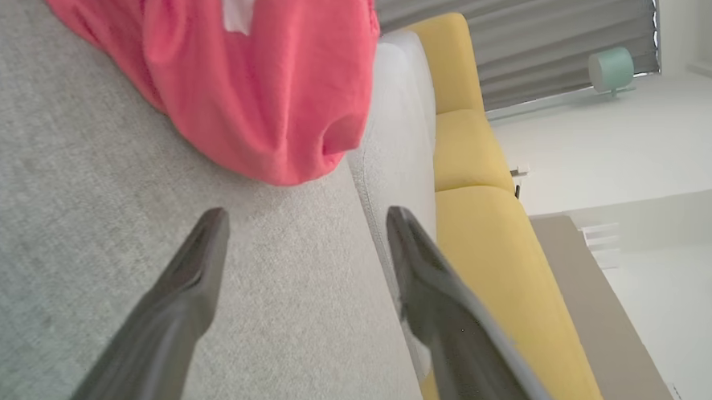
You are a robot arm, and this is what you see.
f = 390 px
How far is the spot at x=93, y=231 from where the picture was taken, in m? Answer in JSON.
Answer: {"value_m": 0.12}
Camera-wise, the spot at x=569, y=74 or the spot at x=100, y=63, which is closer? Answer in JSON.
Answer: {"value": "spot at x=100, y=63"}
Is the spot at x=119, y=3 nearer to the camera than the spot at x=582, y=4, or the other way round? Answer in JSON.
Answer: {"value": "spot at x=119, y=3"}
Depth comparison between the spot at x=421, y=6 and the spot at x=600, y=236: which is farther? Answer in JSON.
Answer: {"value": "spot at x=421, y=6"}
